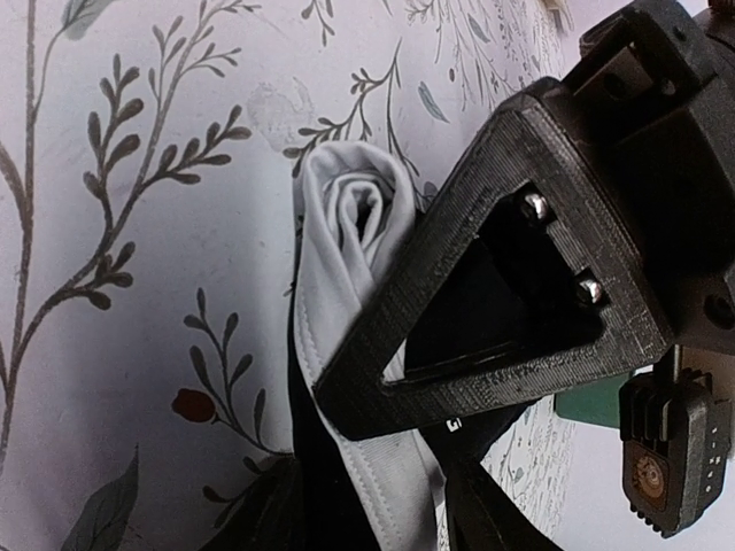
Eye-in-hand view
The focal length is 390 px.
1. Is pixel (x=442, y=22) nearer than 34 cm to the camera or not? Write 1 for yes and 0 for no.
1
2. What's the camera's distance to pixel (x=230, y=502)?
8.0 cm.
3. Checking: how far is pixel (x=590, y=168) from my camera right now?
6.2 cm.
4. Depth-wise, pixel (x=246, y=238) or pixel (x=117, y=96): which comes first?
Pixel (x=117, y=96).
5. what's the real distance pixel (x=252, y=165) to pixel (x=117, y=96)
3.6 cm.
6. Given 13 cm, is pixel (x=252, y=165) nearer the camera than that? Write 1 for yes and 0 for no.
1
